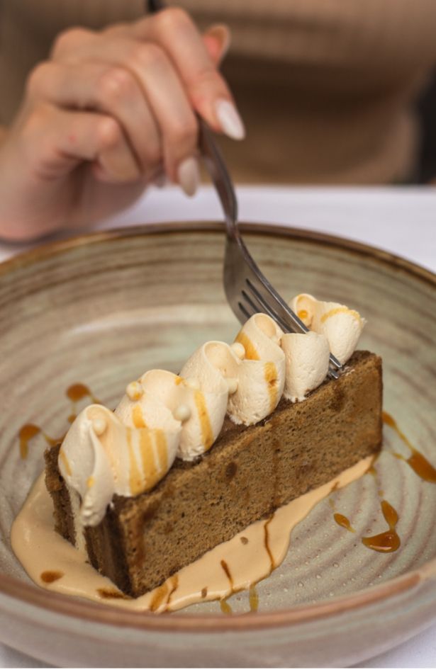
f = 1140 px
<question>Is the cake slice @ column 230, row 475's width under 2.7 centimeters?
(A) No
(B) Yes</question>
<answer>(A)</answer>
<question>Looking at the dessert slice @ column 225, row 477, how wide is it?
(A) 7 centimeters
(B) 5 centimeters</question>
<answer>(B)</answer>
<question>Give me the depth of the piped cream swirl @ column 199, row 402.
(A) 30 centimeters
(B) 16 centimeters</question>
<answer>(A)</answer>
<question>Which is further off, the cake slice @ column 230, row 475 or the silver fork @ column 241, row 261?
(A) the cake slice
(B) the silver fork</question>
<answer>(B)</answer>
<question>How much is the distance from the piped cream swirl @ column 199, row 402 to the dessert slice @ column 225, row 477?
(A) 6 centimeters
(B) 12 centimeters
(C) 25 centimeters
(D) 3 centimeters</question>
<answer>(D)</answer>
